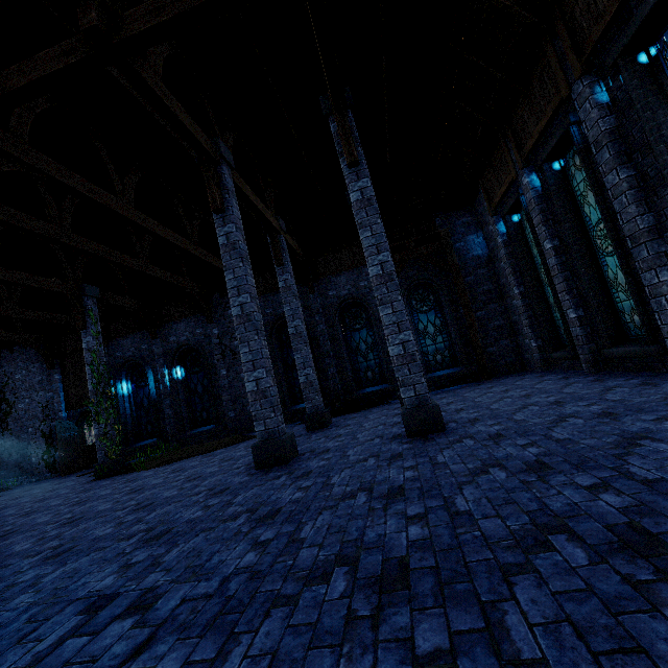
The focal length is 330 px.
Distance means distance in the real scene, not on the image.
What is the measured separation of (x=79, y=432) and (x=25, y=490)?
3349 millimetres

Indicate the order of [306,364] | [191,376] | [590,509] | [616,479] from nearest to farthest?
1. [590,509]
2. [616,479]
3. [306,364]
4. [191,376]

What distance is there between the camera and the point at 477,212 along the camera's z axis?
13734 millimetres

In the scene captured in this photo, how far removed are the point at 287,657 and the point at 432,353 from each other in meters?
13.1

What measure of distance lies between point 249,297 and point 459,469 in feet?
16.9

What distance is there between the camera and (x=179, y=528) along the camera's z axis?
168 inches

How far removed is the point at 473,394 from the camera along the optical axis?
9.99 m

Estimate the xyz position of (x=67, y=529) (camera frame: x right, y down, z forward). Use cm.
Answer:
(-446, 328, 559)

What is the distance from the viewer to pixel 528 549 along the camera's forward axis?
7.11 feet

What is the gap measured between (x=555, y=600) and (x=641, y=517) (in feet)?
3.44

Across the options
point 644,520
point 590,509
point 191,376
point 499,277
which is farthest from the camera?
point 191,376

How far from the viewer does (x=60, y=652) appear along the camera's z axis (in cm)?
232

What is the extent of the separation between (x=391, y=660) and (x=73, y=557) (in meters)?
4.48

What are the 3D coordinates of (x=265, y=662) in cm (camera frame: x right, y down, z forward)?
(-36, 174, 177)

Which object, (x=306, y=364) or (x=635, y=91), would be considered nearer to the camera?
(x=635, y=91)

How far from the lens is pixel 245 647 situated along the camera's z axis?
1910 millimetres

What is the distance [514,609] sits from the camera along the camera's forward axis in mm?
1723

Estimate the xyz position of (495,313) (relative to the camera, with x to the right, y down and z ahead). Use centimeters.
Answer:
(647, -82, 1341)

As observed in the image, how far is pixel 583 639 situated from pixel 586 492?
157 centimetres

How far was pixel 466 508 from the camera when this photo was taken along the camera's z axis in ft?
9.61

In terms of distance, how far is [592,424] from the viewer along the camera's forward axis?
4.41 meters

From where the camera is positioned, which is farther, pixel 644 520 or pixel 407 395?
pixel 407 395

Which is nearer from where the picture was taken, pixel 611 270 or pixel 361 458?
pixel 361 458
